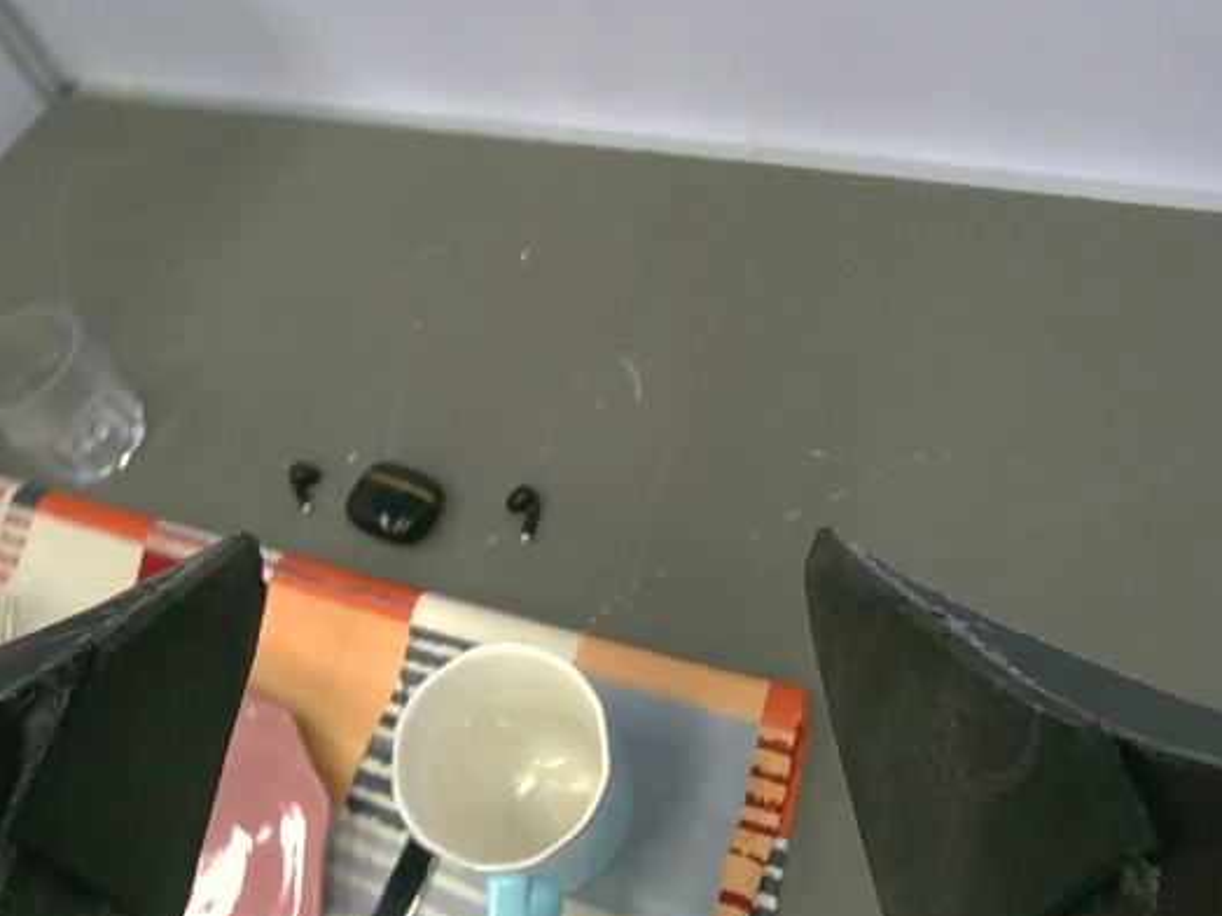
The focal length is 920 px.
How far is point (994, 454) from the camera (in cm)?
48.4
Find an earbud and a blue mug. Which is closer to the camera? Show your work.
Earbud: pixel (524, 503), depth ~ 51.5 cm
Blue mug: pixel (508, 767), depth ~ 40.7 cm
Comparison: 40.7 < 51.5
Answer: blue mug
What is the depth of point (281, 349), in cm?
63.1
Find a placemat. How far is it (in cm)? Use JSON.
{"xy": [681, 912], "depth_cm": 38.5}
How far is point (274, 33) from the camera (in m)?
0.771
